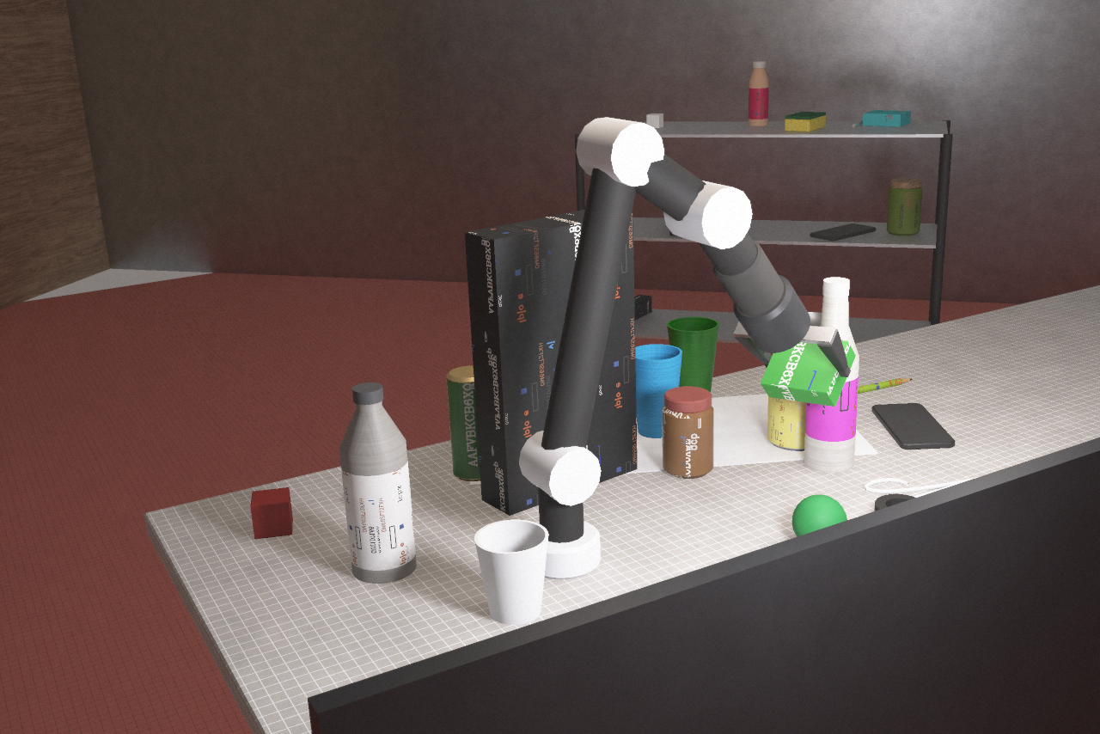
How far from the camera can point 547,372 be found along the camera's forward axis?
1308mm

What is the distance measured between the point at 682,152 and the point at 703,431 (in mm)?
3616

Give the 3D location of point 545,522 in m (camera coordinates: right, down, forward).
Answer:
(-0.005, 0.158, 1.184)

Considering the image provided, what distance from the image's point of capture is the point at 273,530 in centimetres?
129.6

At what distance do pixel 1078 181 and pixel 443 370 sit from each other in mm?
2520

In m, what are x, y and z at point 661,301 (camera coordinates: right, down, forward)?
(0.468, -0.277, 4.889)

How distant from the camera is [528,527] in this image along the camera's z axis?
112.9 cm

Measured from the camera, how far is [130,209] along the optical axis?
572.9 centimetres

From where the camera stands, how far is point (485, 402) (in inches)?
51.48

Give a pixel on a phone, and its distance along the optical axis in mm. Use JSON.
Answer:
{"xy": [913, 426], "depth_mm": 1511}

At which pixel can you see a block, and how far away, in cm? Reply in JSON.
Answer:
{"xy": [271, 513], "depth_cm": 129.0}

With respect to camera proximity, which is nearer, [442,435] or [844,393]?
[844,393]

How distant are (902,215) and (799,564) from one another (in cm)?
187.9

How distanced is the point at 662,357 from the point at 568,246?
1.035 ft

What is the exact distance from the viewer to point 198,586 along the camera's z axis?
1199 mm

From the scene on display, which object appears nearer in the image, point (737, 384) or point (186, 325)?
point (737, 384)

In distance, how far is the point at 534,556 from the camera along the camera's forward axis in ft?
3.537

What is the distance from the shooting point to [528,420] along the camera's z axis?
1307 mm

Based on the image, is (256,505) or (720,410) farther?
(720,410)
